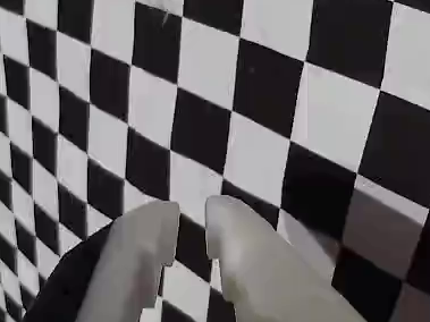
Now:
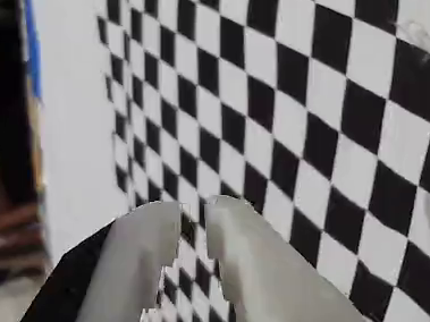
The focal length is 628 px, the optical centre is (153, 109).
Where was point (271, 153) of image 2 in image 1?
[31, 131]
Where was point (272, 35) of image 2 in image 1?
[22, 13]
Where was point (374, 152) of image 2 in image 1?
[124, 120]
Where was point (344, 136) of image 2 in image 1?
[94, 107]
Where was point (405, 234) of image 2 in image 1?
[165, 199]
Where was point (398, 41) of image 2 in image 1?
[137, 4]
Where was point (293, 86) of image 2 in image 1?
[43, 62]
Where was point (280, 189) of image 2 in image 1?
[43, 166]
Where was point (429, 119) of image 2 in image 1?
[174, 80]
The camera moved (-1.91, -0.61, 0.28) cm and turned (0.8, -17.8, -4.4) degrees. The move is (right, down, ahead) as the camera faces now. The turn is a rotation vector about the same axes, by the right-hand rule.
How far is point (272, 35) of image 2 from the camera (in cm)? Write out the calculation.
In image 1: (22, 13)
Lens distortion: too large to triangulate
Depth by eye ≈ 23.0 cm
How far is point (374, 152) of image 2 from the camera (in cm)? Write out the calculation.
In image 1: (124, 120)
Lens distortion: too large to triangulate
Depth by eye ≈ 18.8 cm
